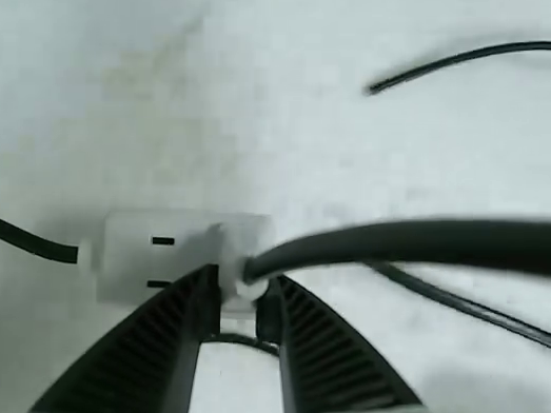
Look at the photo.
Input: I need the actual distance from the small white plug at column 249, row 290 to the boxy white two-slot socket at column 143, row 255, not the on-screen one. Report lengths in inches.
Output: Around 1.5 inches, point to point.
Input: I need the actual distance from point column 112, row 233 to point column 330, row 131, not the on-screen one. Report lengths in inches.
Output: Around 3.5 inches, point to point.
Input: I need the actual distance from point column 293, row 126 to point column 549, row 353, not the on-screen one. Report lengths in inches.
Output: Around 5.1 inches, point to point.
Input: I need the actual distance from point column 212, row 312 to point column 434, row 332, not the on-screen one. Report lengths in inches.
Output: Around 3.9 inches, point to point.
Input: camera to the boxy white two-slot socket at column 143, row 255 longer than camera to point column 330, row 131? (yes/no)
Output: no
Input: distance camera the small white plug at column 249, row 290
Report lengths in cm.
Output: It's roughly 12.3 centimeters from the lens.
